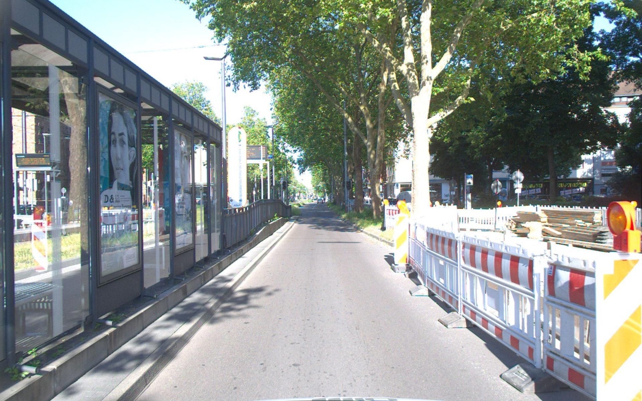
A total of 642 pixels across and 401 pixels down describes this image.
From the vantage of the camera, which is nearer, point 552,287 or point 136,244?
point 552,287

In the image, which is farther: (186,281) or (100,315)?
(186,281)

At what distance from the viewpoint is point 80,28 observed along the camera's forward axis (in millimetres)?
5350

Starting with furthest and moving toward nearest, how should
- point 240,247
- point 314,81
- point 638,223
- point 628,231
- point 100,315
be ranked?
point 314,81 > point 638,223 > point 628,231 > point 240,247 > point 100,315

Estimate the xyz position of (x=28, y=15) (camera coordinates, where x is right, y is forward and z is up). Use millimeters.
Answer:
(-2119, 3840, 1235)

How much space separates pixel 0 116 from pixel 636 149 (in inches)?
1838

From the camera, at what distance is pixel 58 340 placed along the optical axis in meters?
4.64

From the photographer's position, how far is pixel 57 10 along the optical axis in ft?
16.2

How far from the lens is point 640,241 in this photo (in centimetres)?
1609

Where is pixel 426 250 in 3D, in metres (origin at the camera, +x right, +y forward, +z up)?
(1.76, 9.51, -0.89)

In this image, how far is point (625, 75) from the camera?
50.0 m

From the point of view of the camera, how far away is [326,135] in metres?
69.5

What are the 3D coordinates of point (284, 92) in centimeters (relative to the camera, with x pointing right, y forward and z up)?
(-349, 4510, 835)

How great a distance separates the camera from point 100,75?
206 inches

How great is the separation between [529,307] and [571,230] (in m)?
16.4

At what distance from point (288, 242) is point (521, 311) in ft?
48.3

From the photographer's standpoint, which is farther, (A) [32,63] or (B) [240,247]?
(B) [240,247]

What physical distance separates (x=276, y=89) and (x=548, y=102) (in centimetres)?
2493

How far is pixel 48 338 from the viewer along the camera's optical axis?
4669 millimetres

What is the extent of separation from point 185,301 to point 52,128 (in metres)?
3.88

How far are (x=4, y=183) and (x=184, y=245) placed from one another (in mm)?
4758

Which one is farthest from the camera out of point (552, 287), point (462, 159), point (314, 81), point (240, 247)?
point (462, 159)

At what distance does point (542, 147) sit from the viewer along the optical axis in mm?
40891
